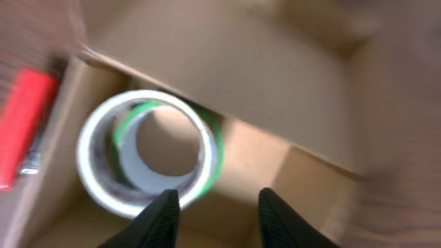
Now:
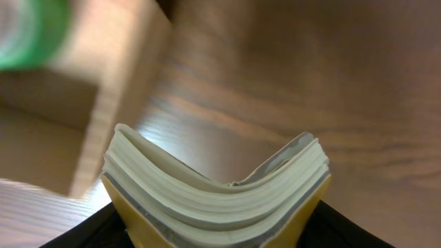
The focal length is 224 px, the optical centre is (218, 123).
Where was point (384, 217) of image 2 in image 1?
out of view
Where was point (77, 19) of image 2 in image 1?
[222, 140]
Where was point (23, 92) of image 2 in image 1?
hidden
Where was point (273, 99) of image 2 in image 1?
[374, 202]
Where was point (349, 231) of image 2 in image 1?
on the gripper
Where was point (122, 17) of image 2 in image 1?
[260, 138]
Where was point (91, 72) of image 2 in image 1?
[227, 183]
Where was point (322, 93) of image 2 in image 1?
[414, 196]
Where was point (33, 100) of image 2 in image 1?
hidden
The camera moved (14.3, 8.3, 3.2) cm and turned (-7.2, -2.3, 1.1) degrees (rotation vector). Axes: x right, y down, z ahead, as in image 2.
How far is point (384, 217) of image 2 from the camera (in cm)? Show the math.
Match in image 1: out of view, so can't triangulate
Depth by eye ≈ 29.3 cm
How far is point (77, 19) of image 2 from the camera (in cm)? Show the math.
Match in image 1: (222, 140)
Lens distortion: small
Without the rotation = (222, 140) rotated by (7.2, 2.3, -1.1) degrees = (231, 112)
Disparity in x = 231 − 77 = 154 px
Pixels from centre = 231 − 218 = 13 px
Depth = (focal length × move right − pixels from centre × move ahead) / disparity = (224 × 14.3 − 13 × 3.2) / 154 = (3203.2 − 41.6) / 154 = 3161.6 / 154 = 20.5 cm
